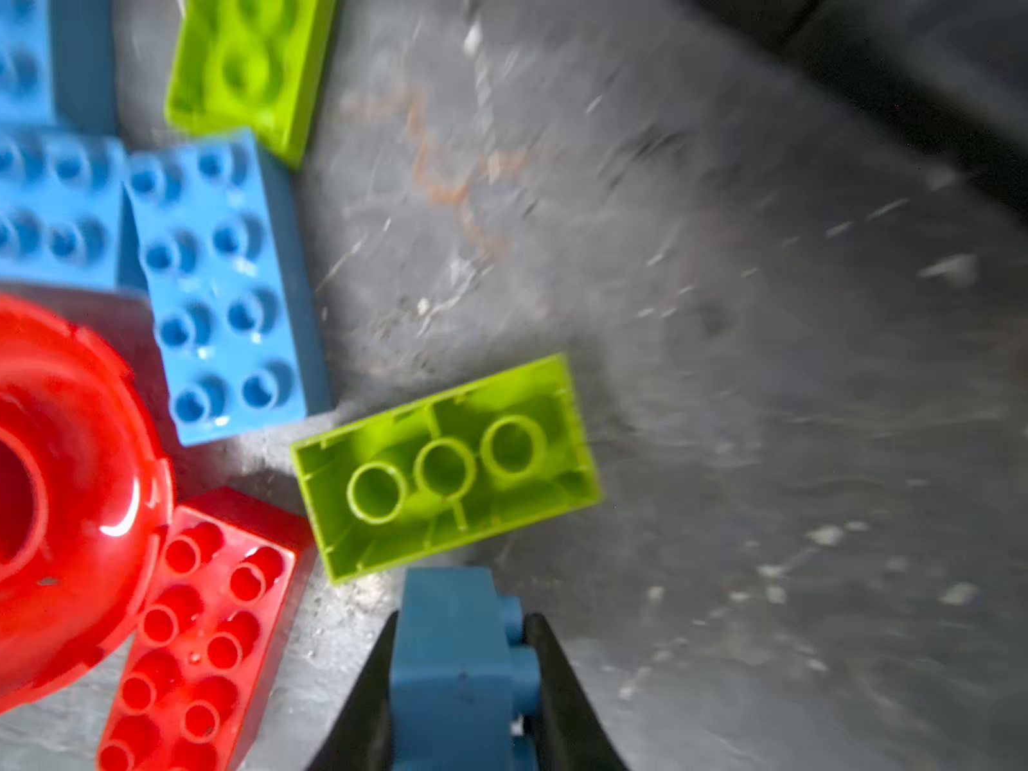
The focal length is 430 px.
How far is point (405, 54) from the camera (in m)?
0.116
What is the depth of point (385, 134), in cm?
11.7
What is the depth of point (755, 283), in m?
0.114
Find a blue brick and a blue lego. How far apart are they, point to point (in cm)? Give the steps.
Blue brick: at (3, 204), depth ~ 10.2 cm
Blue lego: at (221, 258), depth ~ 9.6 cm
Offset in the image plane ~ 5.7 cm
Depth offset = 10.2 - 9.6 = 0.6 cm
Distance = sqrt(offset in the image plane**2 + depth offset**2) = sqrt(5.7**2 + 0.6**2) = 5.7 cm
